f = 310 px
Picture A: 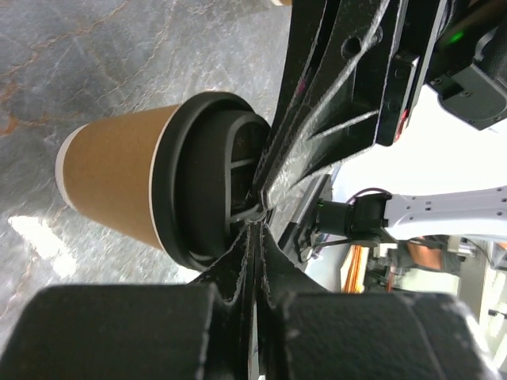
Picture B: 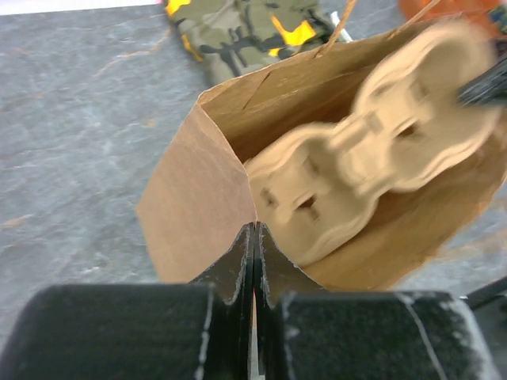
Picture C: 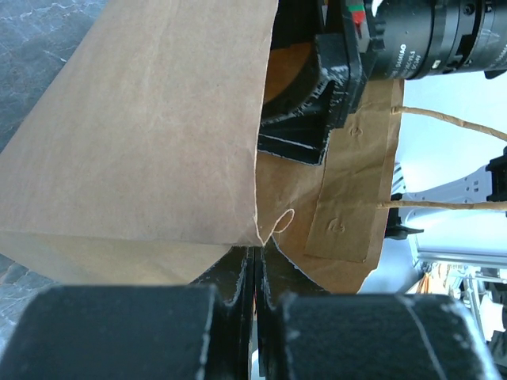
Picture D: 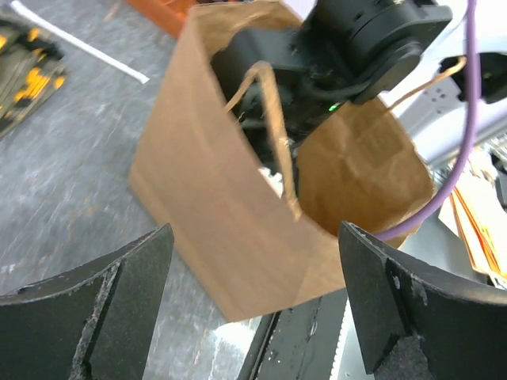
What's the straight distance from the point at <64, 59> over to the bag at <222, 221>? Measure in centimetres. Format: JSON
{"result_cm": 45.3}
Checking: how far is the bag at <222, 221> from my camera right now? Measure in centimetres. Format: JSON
{"result_cm": 29.8}
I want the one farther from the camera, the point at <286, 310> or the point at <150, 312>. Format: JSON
{"result": "point at <286, 310>"}
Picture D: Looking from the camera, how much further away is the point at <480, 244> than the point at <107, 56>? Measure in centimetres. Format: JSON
{"result_cm": 22.0}
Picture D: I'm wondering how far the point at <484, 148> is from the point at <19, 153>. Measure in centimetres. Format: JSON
{"result_cm": 128.6}
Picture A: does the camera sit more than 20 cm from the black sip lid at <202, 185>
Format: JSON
{"result": false}
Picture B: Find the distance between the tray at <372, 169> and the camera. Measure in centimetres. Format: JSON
{"result_cm": 23.3}
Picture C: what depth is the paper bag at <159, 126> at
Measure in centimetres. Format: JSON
{"result_cm": 12.7}
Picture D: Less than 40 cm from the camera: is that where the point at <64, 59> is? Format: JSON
{"result": false}
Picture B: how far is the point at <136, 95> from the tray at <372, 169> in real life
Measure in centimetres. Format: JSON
{"result_cm": 44.8}
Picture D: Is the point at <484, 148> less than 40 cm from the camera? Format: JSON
{"result": false}
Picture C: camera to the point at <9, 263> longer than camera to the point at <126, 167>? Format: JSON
{"result": true}
